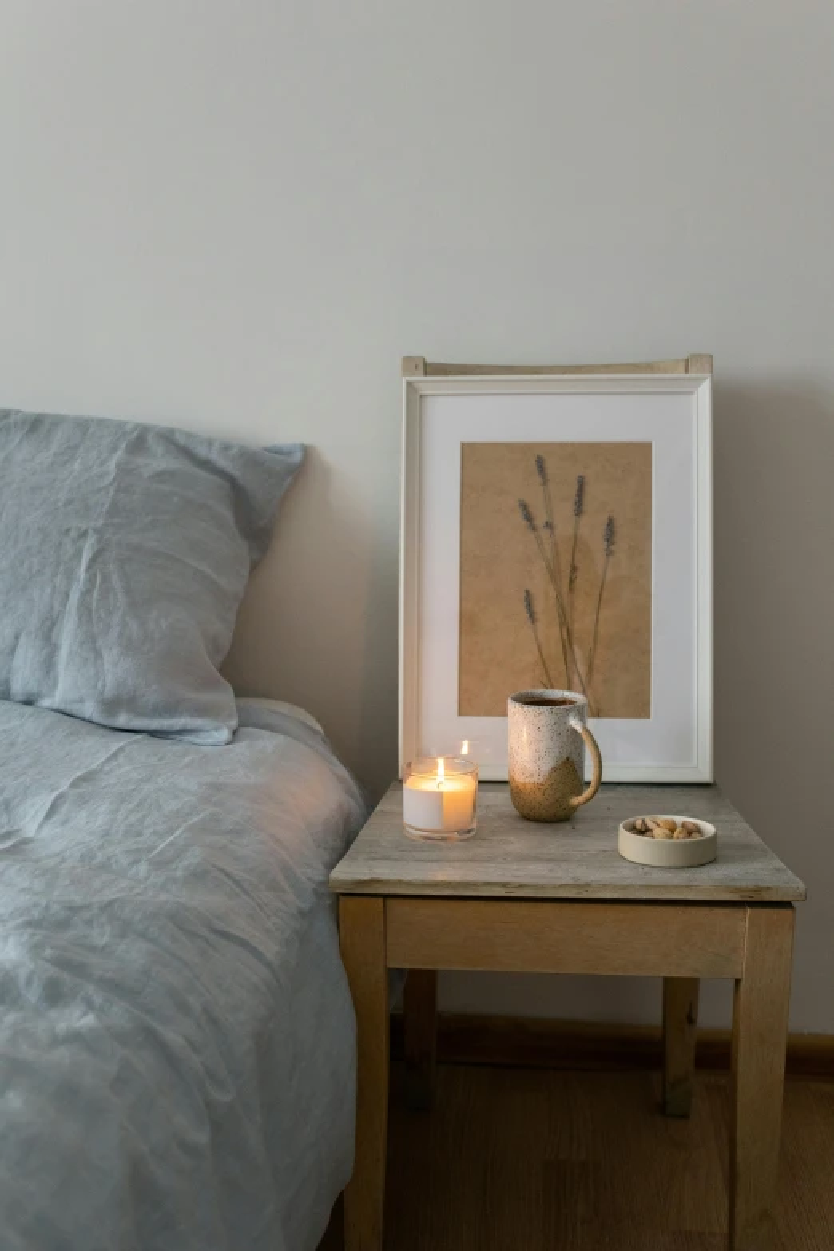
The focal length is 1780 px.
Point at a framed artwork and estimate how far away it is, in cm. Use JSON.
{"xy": [559, 561], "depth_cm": 184.3}
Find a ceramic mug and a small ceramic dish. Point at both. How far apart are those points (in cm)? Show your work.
Ceramic mug: at (550, 754), depth ≈ 165.5 cm
Small ceramic dish: at (668, 845), depth ≈ 154.7 cm
Gap in the image plane ≈ 11.9 cm
Depth gap = 165.5 - 154.7 = 10.8 cm
Straight-line distance = sqrt(gap in the image plane^2 + depth gap^2) = sqrt(11.9^2 + 10.8^2) = 16.1 cm
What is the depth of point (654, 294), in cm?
190.9
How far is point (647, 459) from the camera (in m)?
1.841
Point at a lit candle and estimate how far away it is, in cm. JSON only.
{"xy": [440, 801], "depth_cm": 160.6}
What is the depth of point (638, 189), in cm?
189.9
